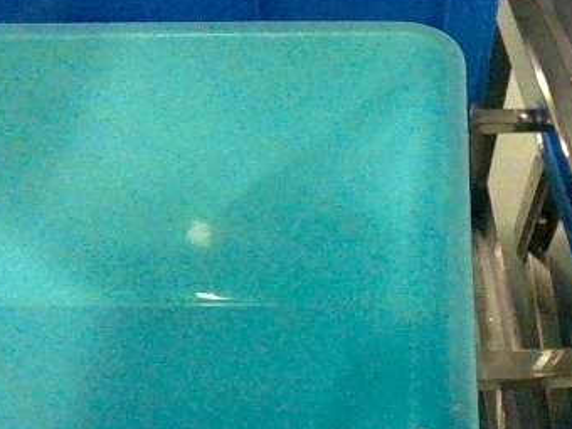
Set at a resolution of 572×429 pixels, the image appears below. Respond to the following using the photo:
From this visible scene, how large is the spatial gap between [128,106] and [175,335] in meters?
0.080

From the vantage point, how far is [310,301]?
0.740 ft

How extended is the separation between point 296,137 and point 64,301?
112 mm

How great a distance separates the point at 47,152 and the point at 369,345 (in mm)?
107

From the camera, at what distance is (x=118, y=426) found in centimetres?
21.0

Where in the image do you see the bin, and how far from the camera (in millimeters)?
(145, 301), 237 millimeters

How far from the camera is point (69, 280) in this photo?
23.5 centimetres

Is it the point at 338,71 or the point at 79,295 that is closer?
the point at 338,71

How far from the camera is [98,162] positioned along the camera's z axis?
7.76 inches

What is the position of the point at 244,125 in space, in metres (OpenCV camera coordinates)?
(-0.010, -0.022, 0.180)

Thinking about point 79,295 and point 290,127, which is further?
point 79,295

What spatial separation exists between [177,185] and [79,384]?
7.4 centimetres

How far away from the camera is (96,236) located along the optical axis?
8.62 inches

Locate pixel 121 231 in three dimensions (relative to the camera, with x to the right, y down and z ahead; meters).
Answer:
(-0.049, 0.006, 0.216)

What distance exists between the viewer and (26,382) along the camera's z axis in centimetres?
22.5

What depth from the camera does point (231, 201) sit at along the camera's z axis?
200mm

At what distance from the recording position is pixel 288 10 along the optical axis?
1.287 feet
